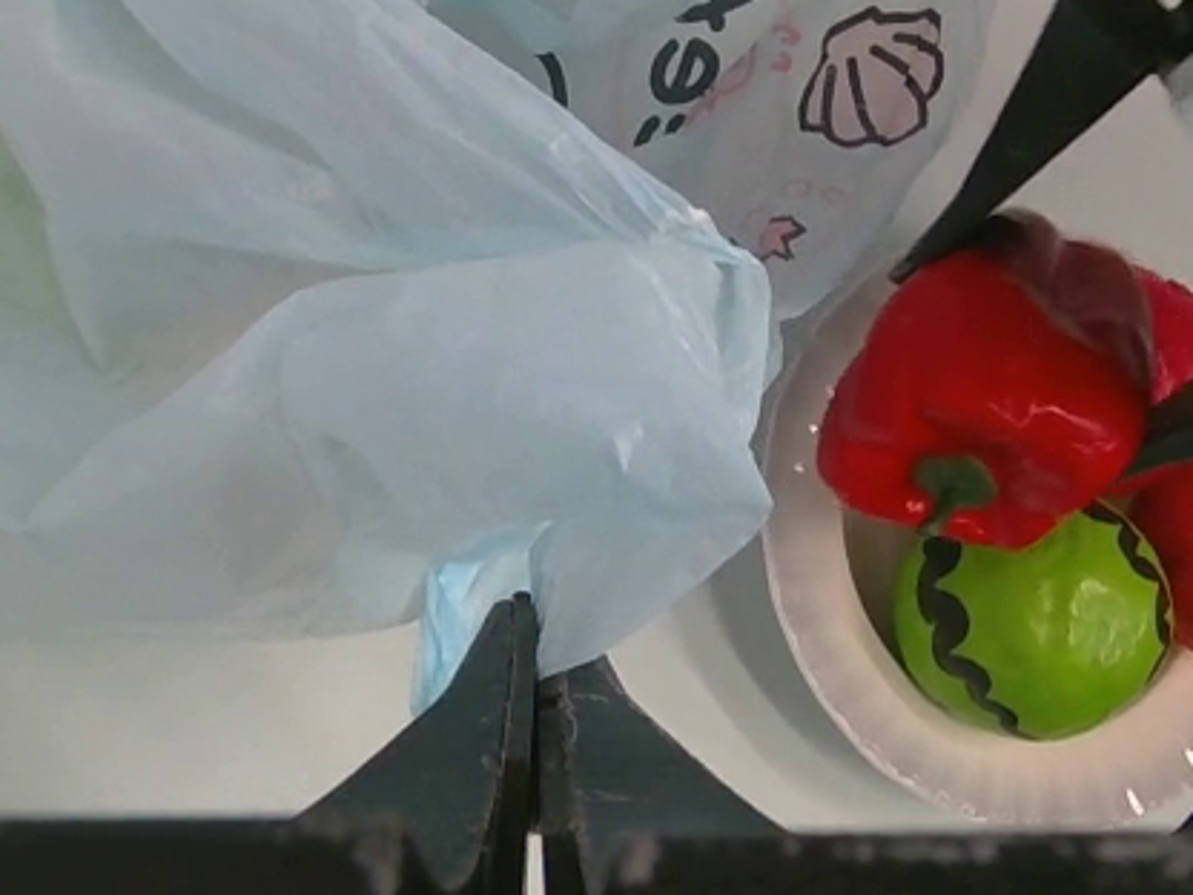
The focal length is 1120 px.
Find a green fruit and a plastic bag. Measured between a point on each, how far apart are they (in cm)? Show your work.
Green fruit: pixel (1033, 643), depth ~ 32.5 cm
Plastic bag: pixel (38, 308), depth ~ 32.9 cm
Gap in the image plane ~ 30.8 cm
Depth gap = 32.9 - 32.5 = 0.4 cm
Total distance = sqrt(gap in the image plane**2 + depth gap**2) = sqrt(30.8**2 + 0.4**2) = 30.8 cm
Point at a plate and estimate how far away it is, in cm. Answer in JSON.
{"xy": [1160, 753], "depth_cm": 37.7}
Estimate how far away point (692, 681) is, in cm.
38.1
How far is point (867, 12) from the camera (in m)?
0.292
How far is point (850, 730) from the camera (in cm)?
35.0
